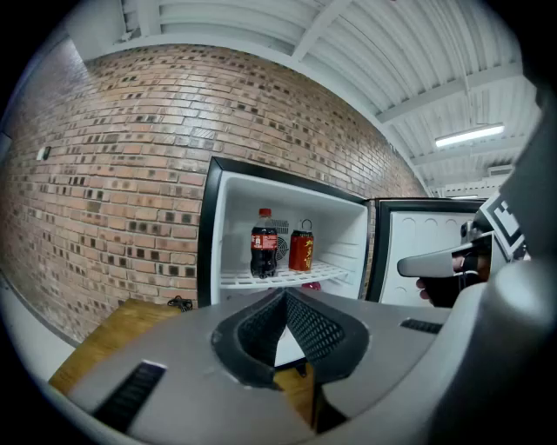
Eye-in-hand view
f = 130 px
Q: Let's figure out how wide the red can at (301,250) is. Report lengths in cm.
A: Maybe 6.3 centimetres.
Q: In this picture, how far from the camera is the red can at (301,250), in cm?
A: I'd say 33.6 centimetres.
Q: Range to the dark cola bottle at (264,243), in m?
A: Approximately 0.280 metres.
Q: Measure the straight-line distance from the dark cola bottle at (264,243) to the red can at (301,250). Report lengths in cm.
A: It comes to 11.1 centimetres.
